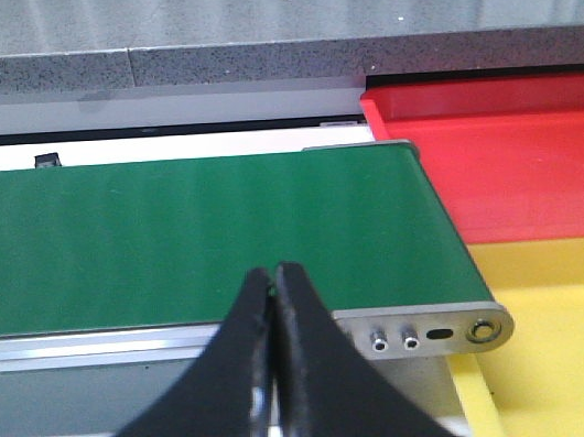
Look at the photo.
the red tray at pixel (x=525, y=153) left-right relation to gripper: right
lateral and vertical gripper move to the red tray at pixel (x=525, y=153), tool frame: 218 millimetres right, 92 millimetres down
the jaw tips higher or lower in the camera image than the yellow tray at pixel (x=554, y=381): higher
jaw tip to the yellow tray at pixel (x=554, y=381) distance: 232 millimetres
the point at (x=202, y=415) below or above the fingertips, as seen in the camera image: below
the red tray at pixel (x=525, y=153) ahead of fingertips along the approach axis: 356 millimetres
